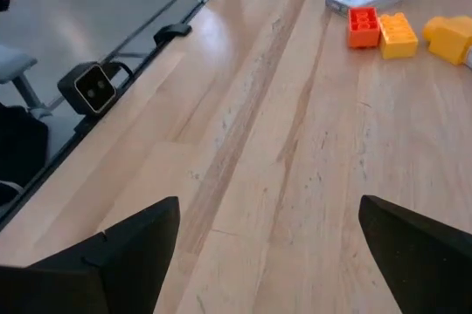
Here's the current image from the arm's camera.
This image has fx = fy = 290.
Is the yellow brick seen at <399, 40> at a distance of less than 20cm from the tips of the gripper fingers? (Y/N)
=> N
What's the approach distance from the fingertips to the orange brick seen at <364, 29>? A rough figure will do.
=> 10in
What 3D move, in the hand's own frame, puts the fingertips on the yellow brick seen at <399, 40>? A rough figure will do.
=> right: 6in; up: 3in; forward: 9in
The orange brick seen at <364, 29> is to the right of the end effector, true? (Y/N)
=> Y
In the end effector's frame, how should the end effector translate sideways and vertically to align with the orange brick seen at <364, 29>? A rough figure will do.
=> right: 5in; up: 3in
